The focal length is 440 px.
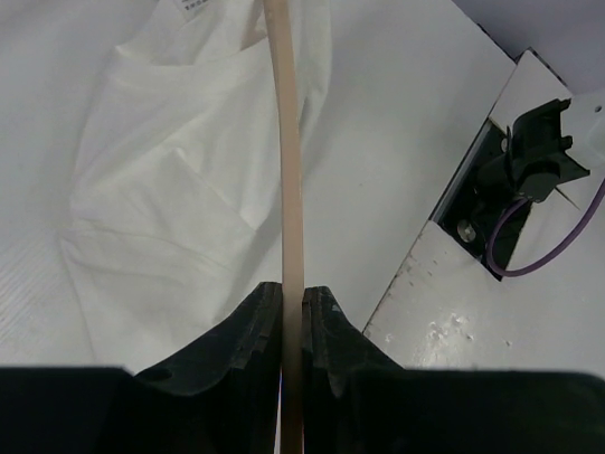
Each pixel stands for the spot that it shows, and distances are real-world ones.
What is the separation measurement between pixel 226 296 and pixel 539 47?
64.9 cm

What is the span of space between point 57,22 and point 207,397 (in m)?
0.498

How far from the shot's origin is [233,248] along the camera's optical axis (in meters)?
0.410

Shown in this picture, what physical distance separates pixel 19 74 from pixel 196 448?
46.1cm

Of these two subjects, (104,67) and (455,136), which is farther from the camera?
(455,136)

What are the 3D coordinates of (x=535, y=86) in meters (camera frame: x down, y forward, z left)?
(-0.223, 0.692, -0.370)

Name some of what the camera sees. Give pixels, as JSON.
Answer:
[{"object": "hanger", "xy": [284, 136]}]

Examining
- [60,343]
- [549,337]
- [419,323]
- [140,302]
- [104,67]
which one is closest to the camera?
[60,343]

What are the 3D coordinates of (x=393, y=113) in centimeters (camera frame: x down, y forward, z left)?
(-14.5, 56.3, -11.6)

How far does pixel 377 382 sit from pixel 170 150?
381 millimetres

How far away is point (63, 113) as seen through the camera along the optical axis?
0.410 meters

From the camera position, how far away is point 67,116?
0.410m

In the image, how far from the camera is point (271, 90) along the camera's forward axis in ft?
1.341

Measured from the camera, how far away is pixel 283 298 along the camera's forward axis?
0.132 meters

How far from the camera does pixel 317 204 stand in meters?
0.483

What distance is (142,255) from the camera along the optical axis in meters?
0.396

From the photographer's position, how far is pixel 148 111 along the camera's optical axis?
39.0cm

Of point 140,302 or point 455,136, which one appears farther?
point 455,136
